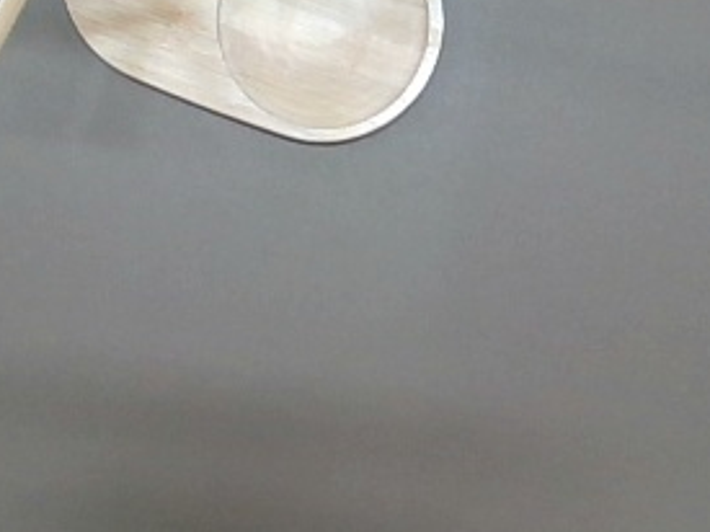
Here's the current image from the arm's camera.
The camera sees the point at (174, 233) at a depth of 57.8 centimeters.
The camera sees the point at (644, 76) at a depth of 58.4 centimeters.
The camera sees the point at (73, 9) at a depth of 55.8 centimeters.
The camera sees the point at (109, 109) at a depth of 57.0 centimeters.
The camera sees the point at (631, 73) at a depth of 58.3 centimeters.
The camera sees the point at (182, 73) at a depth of 56.5 centimeters.
